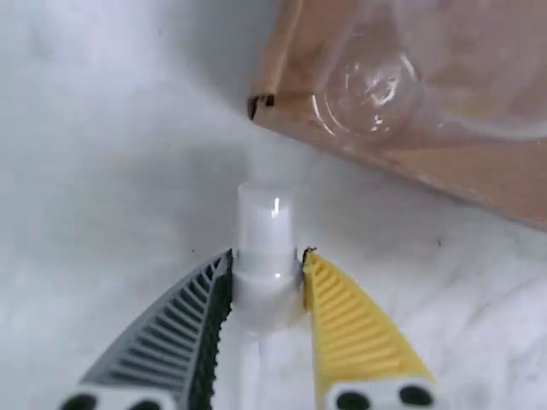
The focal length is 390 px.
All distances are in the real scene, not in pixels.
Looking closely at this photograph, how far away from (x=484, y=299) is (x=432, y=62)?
95mm

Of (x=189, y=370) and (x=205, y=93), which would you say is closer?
(x=189, y=370)

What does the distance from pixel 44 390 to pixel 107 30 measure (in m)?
0.131

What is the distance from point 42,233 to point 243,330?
8.0 cm

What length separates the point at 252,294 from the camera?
0.120 meters

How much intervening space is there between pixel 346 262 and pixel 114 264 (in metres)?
0.086

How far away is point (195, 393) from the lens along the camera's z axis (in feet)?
0.261

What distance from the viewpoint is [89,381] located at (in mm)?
78

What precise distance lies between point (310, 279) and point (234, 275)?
24mm

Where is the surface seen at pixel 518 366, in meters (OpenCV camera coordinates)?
(0.101, 0.065, 0.158)

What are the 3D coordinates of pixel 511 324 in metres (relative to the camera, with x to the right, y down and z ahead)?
(0.097, 0.048, 0.157)

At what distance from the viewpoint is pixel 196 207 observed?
14.2 centimetres

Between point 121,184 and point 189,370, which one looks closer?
point 189,370

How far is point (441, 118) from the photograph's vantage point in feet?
0.487

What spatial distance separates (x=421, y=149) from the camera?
14.6cm

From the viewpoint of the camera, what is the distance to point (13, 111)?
0.134m

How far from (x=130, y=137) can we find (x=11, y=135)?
0.040 metres

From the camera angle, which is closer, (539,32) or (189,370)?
(189,370)

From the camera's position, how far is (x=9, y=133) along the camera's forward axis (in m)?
0.134

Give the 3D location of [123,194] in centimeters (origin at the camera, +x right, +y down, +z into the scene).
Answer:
(-5.4, -0.5, 13.9)

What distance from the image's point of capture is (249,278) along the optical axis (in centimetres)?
11.9
